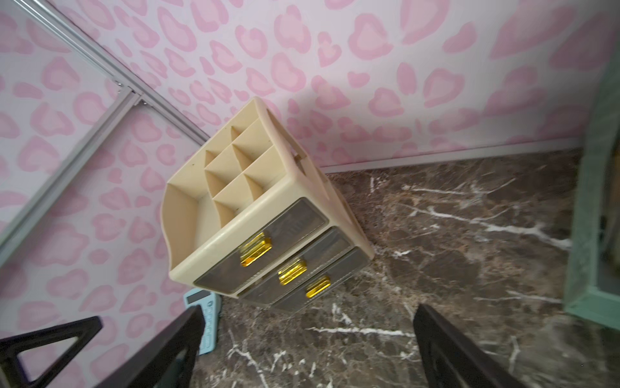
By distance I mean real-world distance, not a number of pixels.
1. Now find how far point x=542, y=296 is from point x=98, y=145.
827 millimetres
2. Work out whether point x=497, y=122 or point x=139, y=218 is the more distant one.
point x=139, y=218
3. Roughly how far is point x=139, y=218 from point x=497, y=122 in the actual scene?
816 millimetres
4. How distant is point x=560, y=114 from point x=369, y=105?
277 millimetres
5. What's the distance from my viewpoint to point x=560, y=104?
311 millimetres
